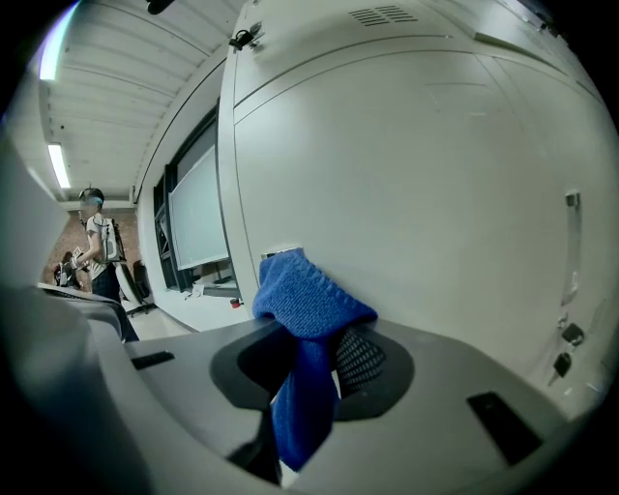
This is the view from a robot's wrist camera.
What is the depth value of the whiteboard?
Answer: 1.53m.
